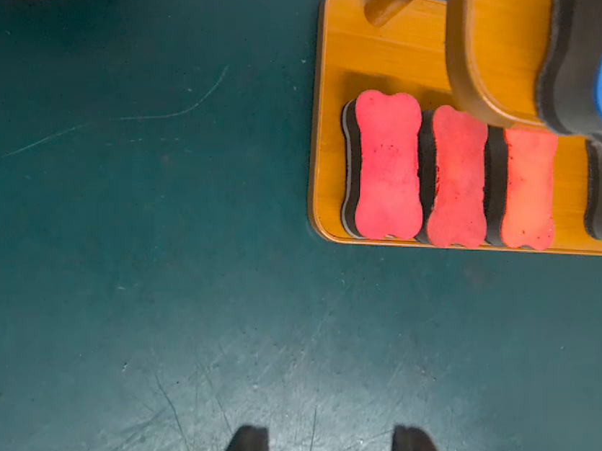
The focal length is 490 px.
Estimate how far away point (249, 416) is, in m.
0.243
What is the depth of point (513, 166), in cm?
26.4
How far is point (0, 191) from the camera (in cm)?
21.4
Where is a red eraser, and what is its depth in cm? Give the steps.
Pixel: (380, 212)
Endpoints: (382, 92), (382, 238)
Apparent span = 238 - 92 = 146 px
Actual span ≈ 7.0 cm
Depth = focal length * actual span / apparent span = 490 * 7.0 / 146 = 23.5 cm
